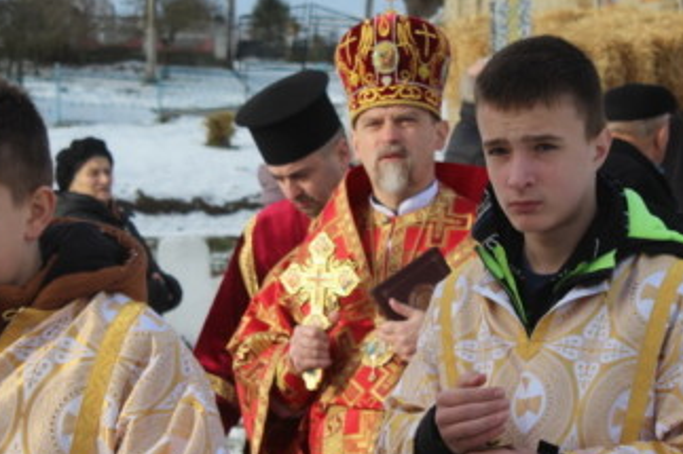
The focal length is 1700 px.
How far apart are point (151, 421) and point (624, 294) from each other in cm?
87

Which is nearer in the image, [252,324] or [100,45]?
[252,324]

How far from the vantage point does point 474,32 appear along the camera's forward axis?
14.8 metres

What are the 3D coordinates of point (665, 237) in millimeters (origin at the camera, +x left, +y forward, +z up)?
(-581, 3102, -19)

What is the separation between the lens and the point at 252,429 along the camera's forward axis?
457 centimetres

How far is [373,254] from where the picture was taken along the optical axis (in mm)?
4431

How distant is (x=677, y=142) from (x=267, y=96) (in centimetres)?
412

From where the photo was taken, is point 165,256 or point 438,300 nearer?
point 438,300

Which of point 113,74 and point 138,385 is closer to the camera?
point 138,385

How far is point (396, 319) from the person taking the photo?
4.04 meters

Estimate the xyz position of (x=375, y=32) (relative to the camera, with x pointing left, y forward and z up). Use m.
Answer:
(-0.09, 4.63, 0.53)

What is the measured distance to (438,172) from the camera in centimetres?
457

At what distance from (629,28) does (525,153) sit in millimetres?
10332

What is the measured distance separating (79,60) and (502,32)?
103ft

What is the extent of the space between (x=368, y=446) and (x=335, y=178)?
38.9 inches

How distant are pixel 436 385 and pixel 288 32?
4241cm

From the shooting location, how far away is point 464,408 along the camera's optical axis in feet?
9.07

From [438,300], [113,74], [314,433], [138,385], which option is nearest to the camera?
[138,385]

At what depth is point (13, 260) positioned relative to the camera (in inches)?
112

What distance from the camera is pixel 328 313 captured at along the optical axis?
14.4ft

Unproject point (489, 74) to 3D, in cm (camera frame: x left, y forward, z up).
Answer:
(-27, 319, 28)

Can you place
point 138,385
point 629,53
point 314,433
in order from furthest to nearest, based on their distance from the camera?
point 629,53, point 314,433, point 138,385

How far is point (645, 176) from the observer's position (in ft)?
14.0
